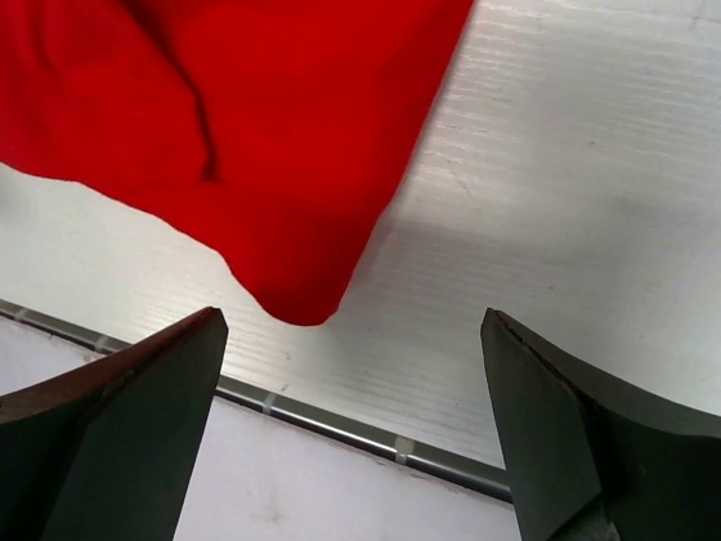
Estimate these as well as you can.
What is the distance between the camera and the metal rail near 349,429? ~0.219 m
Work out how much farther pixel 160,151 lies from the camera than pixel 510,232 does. ~0.026 m
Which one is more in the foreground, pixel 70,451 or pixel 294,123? Pixel 70,451
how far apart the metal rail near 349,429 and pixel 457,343 ~0.072 m
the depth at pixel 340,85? ~0.140 m
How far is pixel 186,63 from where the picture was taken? ~0.156 m
